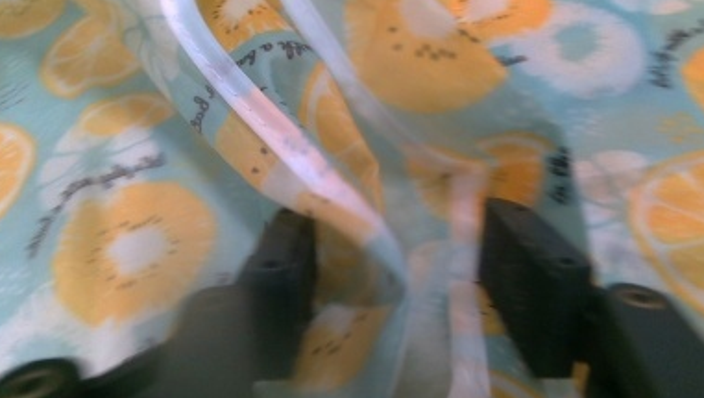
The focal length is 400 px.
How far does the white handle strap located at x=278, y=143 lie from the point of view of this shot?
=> Around 9.5 centimetres.
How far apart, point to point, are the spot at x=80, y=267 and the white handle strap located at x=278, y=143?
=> Approximately 7.2 centimetres.
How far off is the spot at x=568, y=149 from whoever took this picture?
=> I'd estimate 9.6 centimetres.
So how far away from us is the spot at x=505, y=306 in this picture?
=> I'd say 7.9 centimetres.
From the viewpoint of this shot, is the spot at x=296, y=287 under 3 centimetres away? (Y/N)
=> N
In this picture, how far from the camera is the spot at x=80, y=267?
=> Roughly 11.6 centimetres from the viewpoint.
